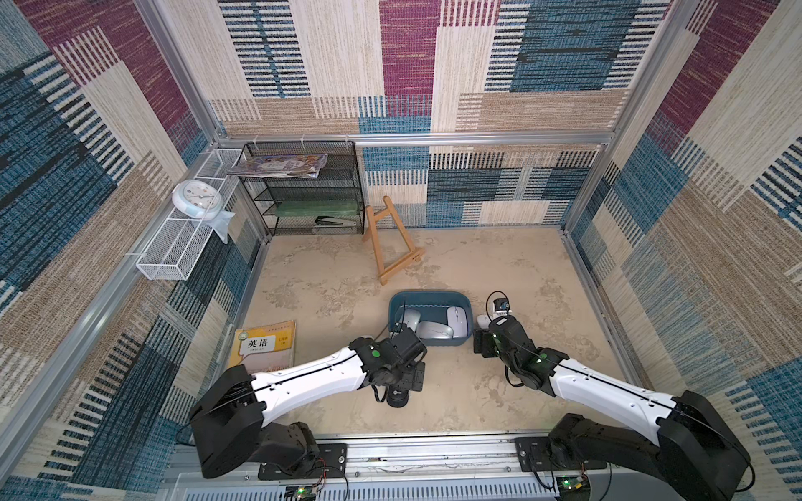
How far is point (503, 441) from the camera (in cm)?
78.8
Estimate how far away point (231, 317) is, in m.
1.036
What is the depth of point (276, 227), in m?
1.131
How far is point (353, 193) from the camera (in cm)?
112.9
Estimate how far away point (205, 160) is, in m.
0.873
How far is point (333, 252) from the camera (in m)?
1.166
